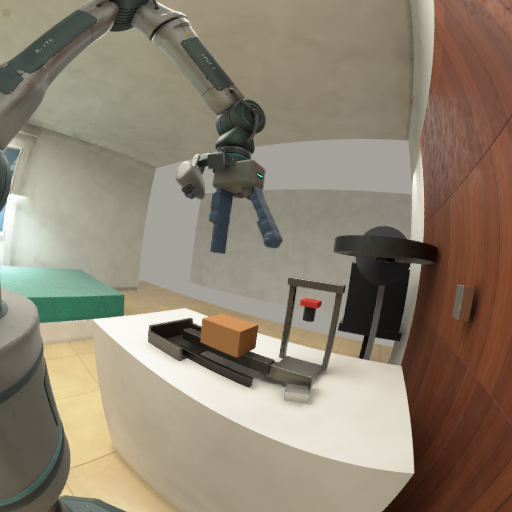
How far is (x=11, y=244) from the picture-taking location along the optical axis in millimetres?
2158

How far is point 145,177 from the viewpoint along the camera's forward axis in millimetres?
4534

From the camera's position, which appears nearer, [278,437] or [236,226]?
[278,437]

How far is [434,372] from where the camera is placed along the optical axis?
0.626 metres

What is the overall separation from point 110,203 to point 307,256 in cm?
449.8

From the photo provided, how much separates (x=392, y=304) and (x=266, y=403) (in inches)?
69.68

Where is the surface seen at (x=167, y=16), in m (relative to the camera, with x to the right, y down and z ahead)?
(-0.156, -0.422, 0.221)

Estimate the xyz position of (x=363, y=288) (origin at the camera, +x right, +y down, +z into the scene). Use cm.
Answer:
(98.1, 29.7, 192.0)

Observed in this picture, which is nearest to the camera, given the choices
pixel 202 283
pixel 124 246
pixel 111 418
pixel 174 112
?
pixel 111 418

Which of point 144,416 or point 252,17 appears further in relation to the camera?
point 252,17

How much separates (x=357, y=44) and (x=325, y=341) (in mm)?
3552

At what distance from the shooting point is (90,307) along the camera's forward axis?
1962mm

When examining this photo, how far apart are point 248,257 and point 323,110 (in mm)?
4359

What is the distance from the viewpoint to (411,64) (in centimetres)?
110.9

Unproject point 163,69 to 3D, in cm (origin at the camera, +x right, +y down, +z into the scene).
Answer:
(-93.7, -188.8, 164.1)

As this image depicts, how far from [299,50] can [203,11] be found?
85.1 cm

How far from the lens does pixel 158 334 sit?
728 millimetres

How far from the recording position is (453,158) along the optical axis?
642mm

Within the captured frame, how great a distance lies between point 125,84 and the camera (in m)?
1.794

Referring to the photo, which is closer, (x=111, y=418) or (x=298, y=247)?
(x=111, y=418)

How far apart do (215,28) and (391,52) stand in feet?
4.659

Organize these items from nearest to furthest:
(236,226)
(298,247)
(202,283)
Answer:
(298,247) < (236,226) < (202,283)

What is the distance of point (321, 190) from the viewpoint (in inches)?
203.88
